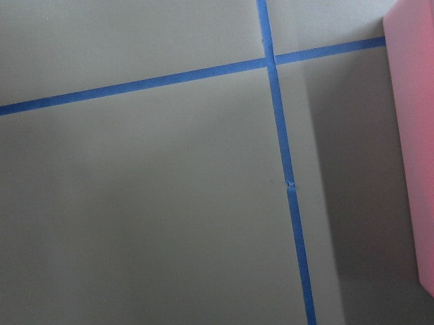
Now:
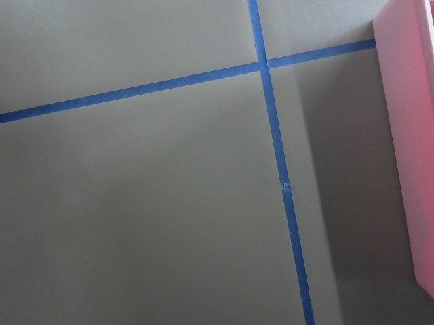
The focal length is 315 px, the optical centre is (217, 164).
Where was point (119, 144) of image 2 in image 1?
[121, 139]
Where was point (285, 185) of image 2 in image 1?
[290, 184]
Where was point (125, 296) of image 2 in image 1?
[125, 294]
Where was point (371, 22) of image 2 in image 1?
[382, 19]
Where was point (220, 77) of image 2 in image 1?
[225, 72]
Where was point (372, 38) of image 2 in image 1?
[382, 36]
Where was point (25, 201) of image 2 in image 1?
[23, 196]
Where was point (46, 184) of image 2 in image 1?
[45, 179]
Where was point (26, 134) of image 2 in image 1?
[25, 127]
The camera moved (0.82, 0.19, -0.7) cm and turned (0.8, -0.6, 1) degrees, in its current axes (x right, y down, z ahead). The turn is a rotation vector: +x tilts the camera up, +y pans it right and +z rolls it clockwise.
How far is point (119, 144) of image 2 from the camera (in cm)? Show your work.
Match in image 1: (121, 139)
Lens distortion: small
Without the rotation = (121, 139) rotated by (-0.8, 0.6, -1) degrees = (124, 145)
Parallax in x = 124 - 119 = 5 px, too small to triangulate
Depth by eye ≈ 35.2 cm
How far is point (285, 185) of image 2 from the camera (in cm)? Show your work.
Match in image 1: (290, 184)
Lens distortion: small
Without the rotation = (290, 184) rotated by (-0.8, 0.6, -1) degrees = (294, 187)
Parallax in x = 294 - 285 = 9 px, too small to triangulate
Depth by eye ≈ 34.8 cm
